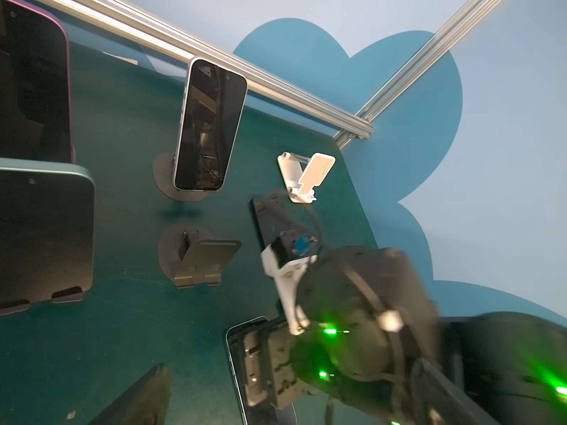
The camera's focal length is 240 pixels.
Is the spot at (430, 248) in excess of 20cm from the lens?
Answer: yes
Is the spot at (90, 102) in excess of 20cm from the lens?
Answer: yes
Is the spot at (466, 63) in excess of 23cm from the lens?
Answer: yes
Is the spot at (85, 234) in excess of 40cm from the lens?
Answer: no
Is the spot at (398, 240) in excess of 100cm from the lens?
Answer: no
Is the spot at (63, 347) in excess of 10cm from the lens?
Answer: yes
